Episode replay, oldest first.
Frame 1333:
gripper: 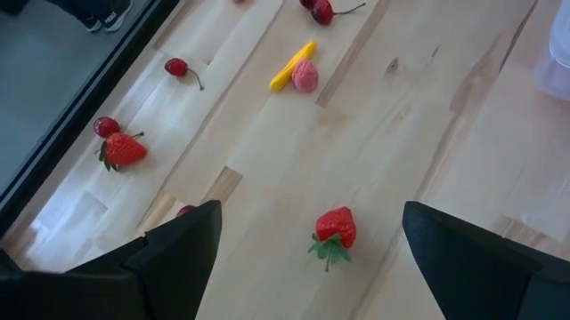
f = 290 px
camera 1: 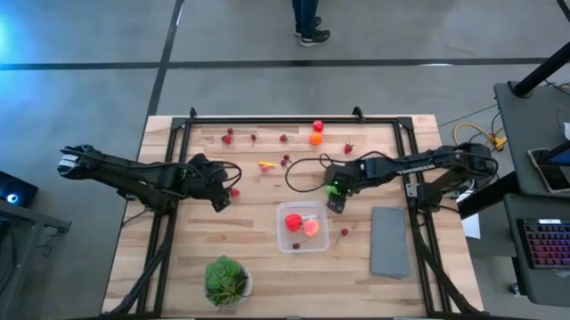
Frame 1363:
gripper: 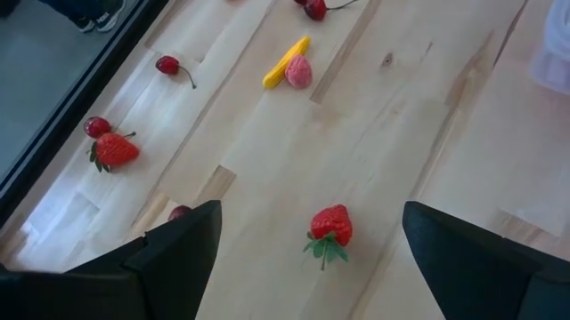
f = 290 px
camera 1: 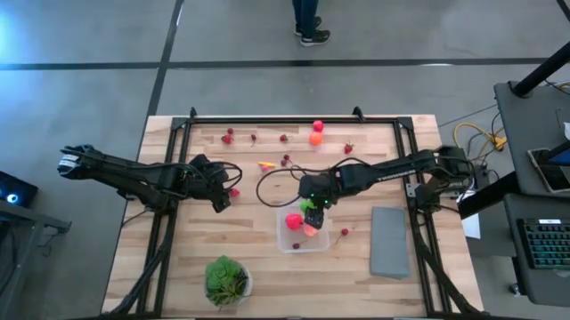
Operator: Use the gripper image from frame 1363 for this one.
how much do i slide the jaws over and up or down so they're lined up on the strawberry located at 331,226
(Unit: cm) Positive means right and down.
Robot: (2.2, 6.1)
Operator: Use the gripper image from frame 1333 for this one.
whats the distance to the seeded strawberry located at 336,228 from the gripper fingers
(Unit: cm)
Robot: 11.4
